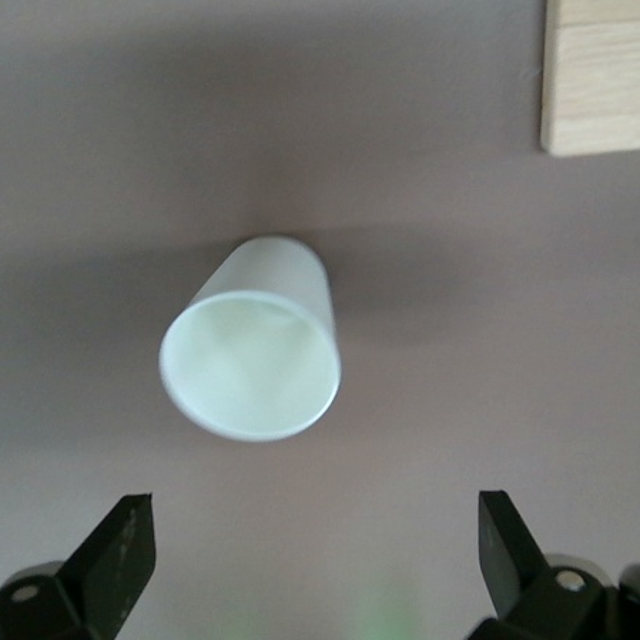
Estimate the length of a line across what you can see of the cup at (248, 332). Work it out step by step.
Actual size ≈ 7.4 cm
Edge pixels: (198, 291), (331, 401)
Apparent size = sqrt((331 - 198)^2 + (401 - 291)^2) = 173 px
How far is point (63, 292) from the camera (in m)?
0.307
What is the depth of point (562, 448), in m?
0.362
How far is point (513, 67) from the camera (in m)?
0.247
